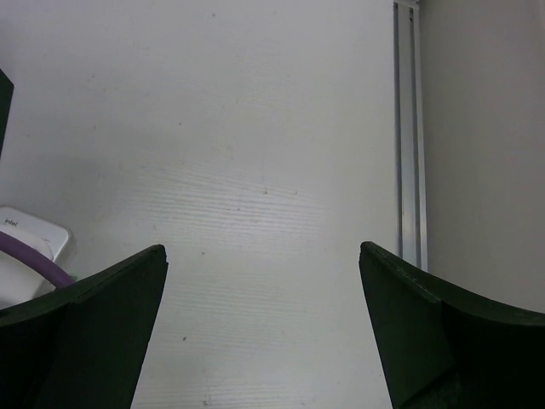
Guess how far the spot at x=161, y=379 is from the lens.
Answer: 32.4 cm
Tell me the distance from the camera to the spot at x=207, y=149.
Answer: 38.2 cm
Please compute the straight-line distance between the spot at x=36, y=35 and the spot at x=367, y=367.
Answer: 51.5 cm
Which has the lower depth value, the spot at x=367, y=367 or the spot at x=364, y=104?
Answer: the spot at x=367, y=367
